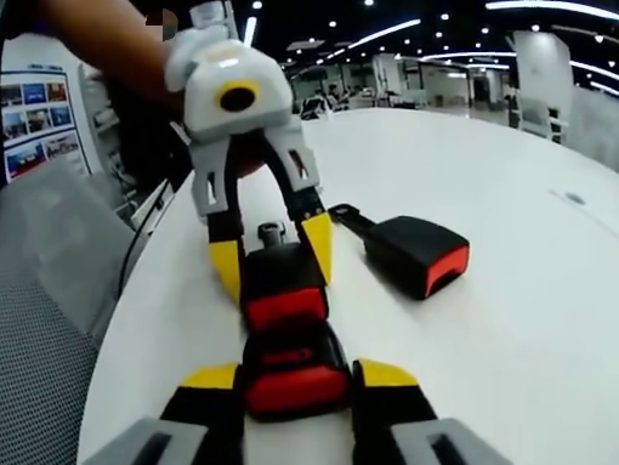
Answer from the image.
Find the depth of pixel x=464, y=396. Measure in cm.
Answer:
9.0cm
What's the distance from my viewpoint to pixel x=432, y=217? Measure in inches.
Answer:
9.6in
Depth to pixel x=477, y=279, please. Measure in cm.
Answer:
15.7cm
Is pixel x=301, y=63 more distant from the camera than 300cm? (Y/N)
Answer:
Y
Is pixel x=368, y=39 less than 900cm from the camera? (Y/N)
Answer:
Y
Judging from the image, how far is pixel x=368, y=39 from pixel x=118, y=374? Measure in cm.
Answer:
663.6cm
